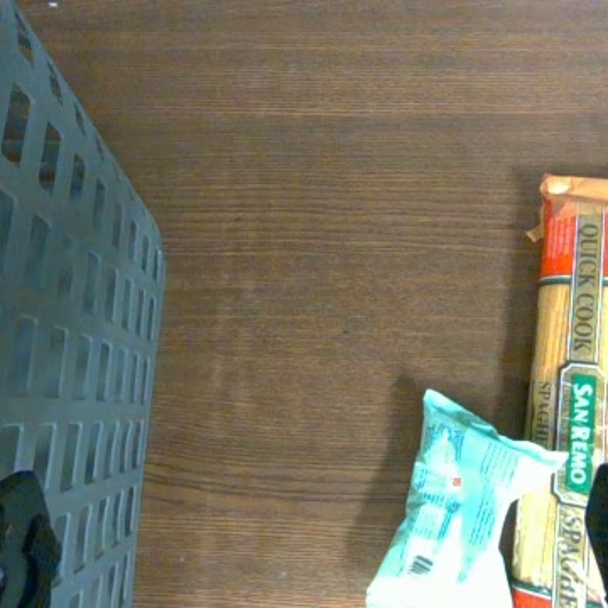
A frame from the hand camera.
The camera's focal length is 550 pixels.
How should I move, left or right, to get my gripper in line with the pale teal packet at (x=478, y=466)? Right.
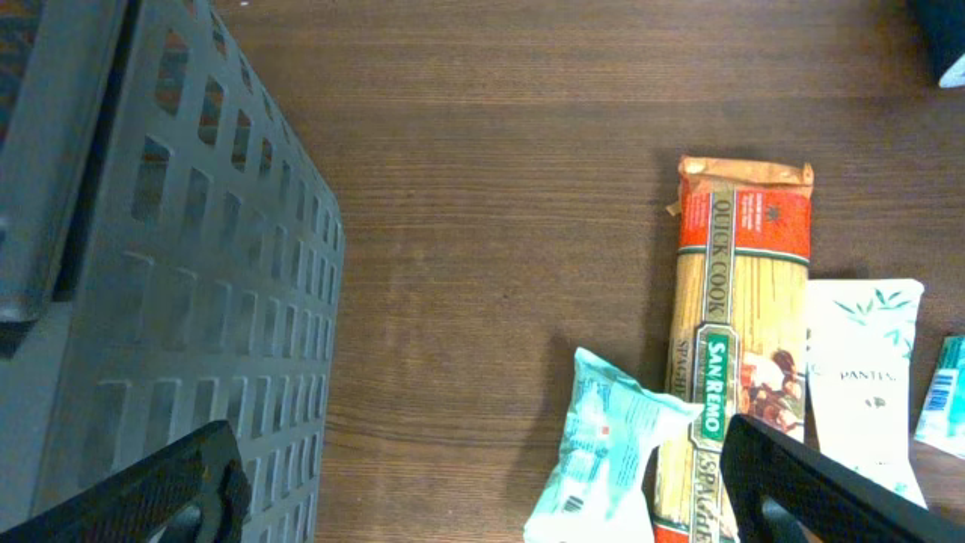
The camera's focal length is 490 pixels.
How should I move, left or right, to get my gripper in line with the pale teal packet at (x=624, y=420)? Right.
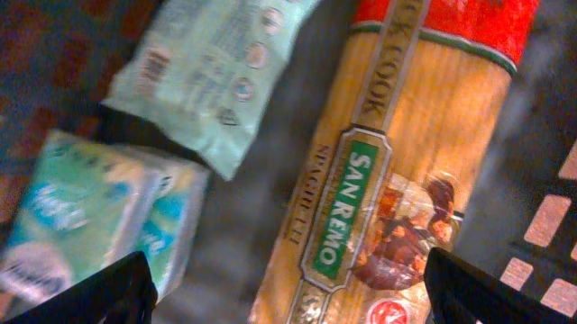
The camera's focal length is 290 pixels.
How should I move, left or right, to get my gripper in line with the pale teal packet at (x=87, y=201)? Left.
